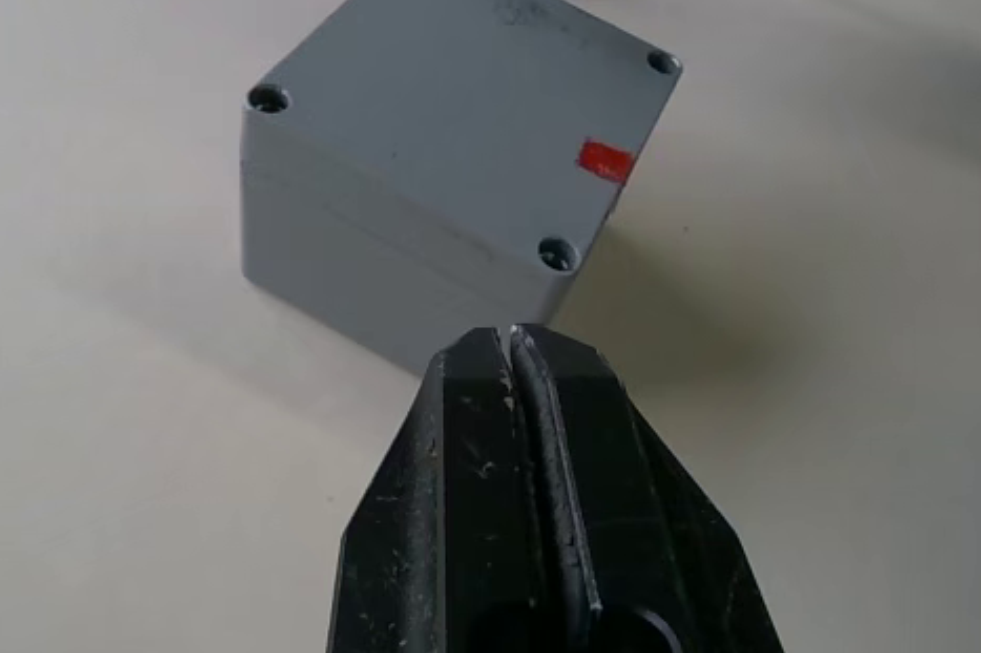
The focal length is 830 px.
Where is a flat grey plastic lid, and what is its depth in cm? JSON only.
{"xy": [477, 74], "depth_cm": 17.6}
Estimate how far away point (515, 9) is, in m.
0.19
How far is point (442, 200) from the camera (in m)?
0.15
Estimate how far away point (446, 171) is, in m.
0.16
